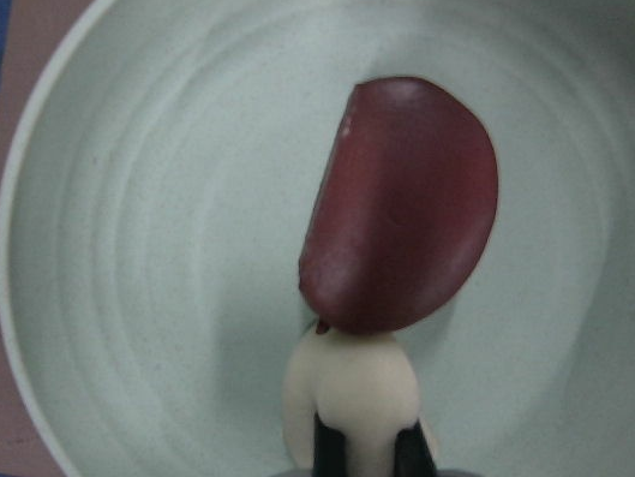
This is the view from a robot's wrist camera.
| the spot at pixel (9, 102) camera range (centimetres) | 16 |
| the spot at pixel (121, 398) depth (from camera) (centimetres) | 16 |
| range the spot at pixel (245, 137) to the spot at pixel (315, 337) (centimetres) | 6 |
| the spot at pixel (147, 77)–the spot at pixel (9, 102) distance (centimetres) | 4 |
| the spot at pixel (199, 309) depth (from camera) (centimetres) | 17 |
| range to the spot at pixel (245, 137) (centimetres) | 16 |
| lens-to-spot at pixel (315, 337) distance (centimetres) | 15 |
